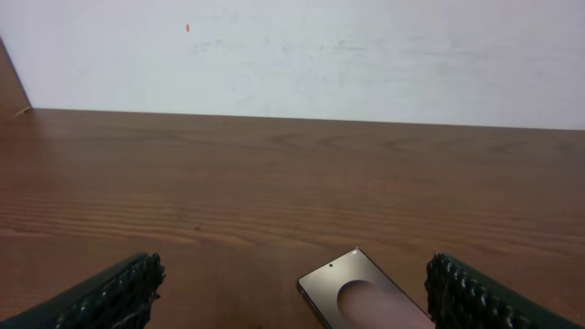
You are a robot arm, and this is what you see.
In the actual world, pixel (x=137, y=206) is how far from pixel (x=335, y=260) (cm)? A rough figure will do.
25
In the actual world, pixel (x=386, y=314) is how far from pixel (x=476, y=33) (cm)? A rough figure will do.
53
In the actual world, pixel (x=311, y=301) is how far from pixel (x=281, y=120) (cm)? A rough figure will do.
41
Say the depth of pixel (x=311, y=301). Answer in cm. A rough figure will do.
26
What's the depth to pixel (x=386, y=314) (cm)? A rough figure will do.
25
